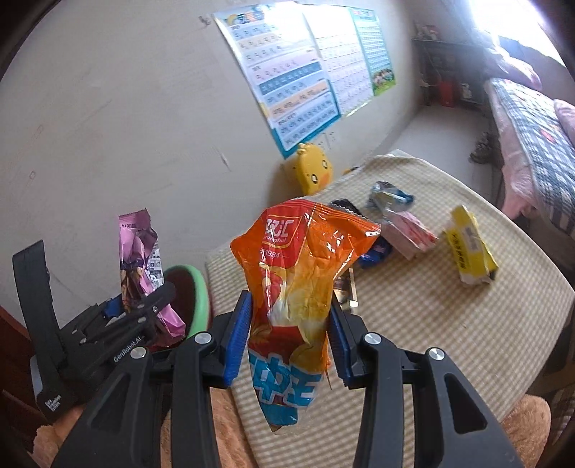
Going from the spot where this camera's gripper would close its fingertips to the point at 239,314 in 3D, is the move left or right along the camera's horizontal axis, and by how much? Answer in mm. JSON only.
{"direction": "left", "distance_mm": 23}

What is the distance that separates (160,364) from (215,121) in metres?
0.617

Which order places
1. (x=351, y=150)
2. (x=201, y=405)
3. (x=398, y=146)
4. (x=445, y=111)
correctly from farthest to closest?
(x=445, y=111) > (x=398, y=146) > (x=351, y=150) > (x=201, y=405)

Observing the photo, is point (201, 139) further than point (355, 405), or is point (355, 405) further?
point (201, 139)

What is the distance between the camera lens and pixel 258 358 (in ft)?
0.337

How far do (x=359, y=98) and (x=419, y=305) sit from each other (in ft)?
3.490

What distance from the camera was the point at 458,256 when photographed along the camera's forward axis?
0.798 ft

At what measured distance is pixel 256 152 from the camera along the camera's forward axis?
2.163 feet

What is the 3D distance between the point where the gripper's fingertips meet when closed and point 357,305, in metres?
0.161

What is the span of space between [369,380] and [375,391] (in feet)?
0.038

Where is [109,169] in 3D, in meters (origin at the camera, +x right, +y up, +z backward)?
(-0.425, 0.174, -0.377)

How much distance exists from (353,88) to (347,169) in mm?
423

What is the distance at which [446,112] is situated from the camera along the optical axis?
54.16 inches

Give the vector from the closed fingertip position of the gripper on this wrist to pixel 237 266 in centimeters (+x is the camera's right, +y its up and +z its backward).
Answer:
(-9.7, -0.8, -27.6)

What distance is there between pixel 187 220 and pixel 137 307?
19.13 inches

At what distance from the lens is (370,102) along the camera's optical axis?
975 mm

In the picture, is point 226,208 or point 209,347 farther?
point 226,208

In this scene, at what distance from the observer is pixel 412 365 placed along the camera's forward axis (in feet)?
0.212

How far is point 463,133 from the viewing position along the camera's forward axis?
1.121 metres

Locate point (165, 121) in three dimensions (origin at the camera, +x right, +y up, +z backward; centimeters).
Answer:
(-30.8, 30.4, -42.9)

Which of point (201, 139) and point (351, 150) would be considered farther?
point (351, 150)

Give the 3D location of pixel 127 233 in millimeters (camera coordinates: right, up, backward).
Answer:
(-174, 10, -194)

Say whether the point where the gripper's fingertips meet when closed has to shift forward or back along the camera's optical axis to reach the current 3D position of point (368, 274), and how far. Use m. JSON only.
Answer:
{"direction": "forward", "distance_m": 0.173}

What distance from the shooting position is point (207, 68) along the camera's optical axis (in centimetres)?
43.3

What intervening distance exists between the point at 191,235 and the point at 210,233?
0.061m

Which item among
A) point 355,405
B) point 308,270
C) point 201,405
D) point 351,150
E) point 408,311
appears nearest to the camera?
point 201,405

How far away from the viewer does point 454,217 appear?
256 mm
